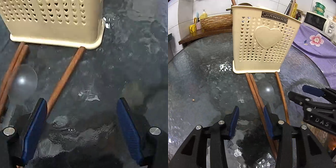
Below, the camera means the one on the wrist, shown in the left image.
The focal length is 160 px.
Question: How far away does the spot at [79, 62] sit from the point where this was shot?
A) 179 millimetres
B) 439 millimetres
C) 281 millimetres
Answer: A) 179 millimetres

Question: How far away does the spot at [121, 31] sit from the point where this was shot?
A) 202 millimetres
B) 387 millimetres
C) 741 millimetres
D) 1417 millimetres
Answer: A) 202 millimetres

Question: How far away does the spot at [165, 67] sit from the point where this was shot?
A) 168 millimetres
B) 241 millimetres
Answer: A) 168 millimetres

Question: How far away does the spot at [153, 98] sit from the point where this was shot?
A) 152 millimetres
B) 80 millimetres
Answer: A) 152 millimetres

